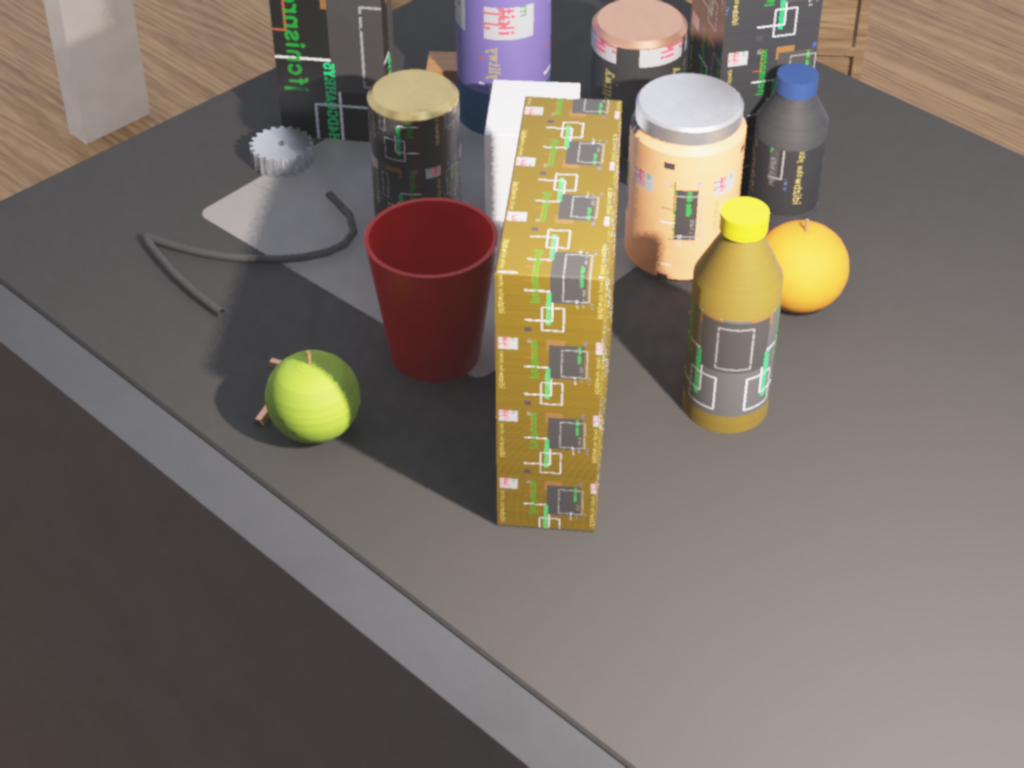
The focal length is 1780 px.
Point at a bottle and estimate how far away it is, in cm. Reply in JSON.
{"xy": [733, 322], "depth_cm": 112.4}
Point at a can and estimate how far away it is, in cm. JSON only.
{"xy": [414, 138], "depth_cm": 126.6}
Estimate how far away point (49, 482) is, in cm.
71.6
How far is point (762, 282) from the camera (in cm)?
111.3
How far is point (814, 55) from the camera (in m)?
1.324
